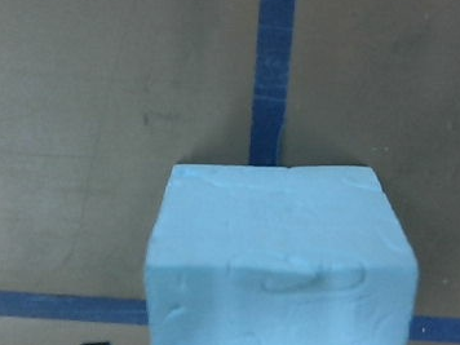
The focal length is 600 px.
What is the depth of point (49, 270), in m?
0.20
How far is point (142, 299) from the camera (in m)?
0.20
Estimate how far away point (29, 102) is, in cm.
17.8
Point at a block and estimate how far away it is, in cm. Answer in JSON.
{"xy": [277, 304], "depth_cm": 13.2}
